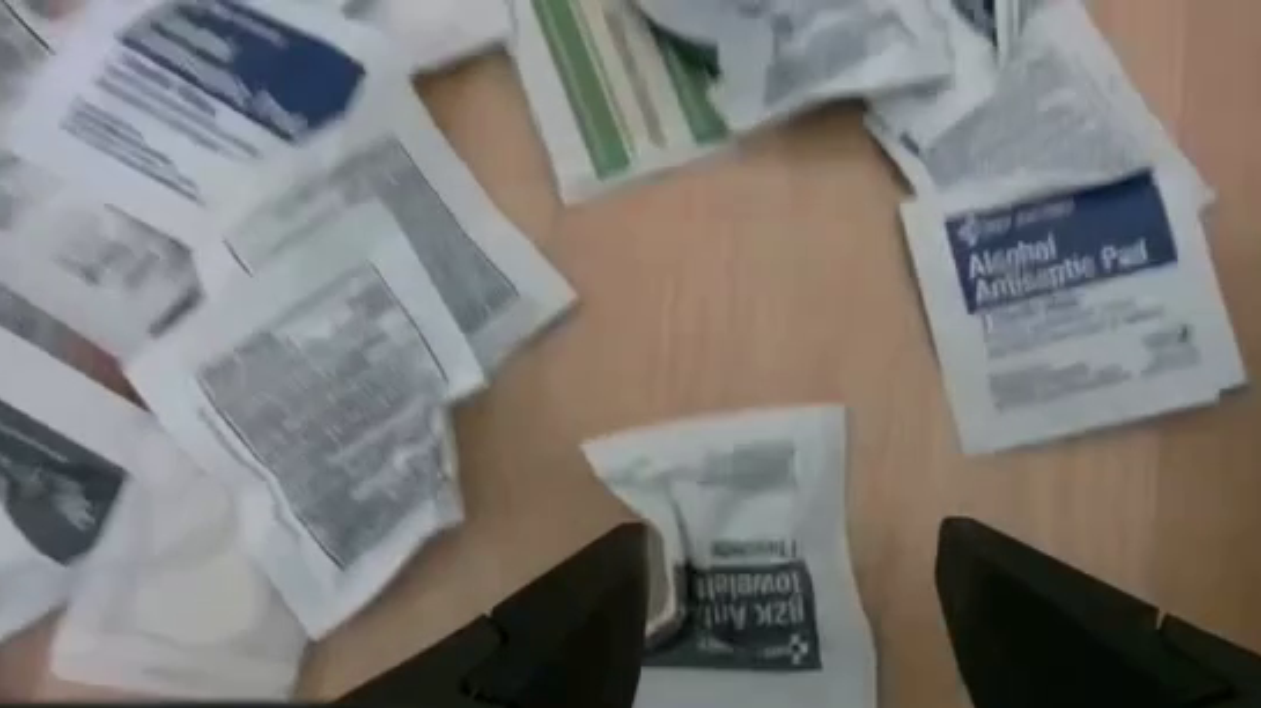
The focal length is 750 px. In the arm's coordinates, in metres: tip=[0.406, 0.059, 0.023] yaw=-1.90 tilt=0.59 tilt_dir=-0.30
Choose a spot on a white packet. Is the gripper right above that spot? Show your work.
White packet: pixel (727, 482)
Going straight down, the gripper lands at: (784, 551)
Offset right in the image ≈ -0.010 m
Offset up in the image ≈ 0.013 m
Image right, in the arm's axes = (cos(yaw), sin(yaw)) = (cos(-1.90), sin(-1.90)) = (-0.323, -0.946)
Image up, in the arm's axes = (-sin(yaw), cos(yaw)) = (0.946, -0.323)
Move = offset right × image right + offset up × image up = -0.010 × (-0.323, -0.946) + 0.013 × (0.946, -0.323) = (0.016, 0.005) m
New position = tip + move = (0.406, 0.059) + (0.016, 0.005) = (0.422, 0.064) m
Length of the move = √(0.016² + 0.005²) = 0.017 m
Lined up (within 0.02 m)? 0.017 < 0.02, so yes
